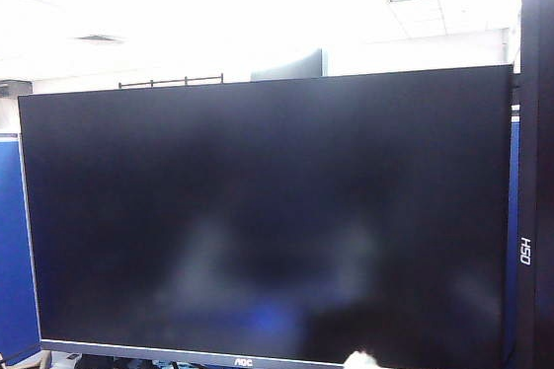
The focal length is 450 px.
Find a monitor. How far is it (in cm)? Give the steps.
Position in the image: (285, 226)
Edge pixels: (30, 227), (506, 227)
Span in the image = 506 - 30 = 476 px
True span ≈ 61.7 cm
Depth = focal length × true span / span in the image = 450 × 61.7 / 476 = 58.3 cm
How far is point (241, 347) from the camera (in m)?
0.588
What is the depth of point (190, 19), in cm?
539.8
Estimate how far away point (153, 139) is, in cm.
57.9
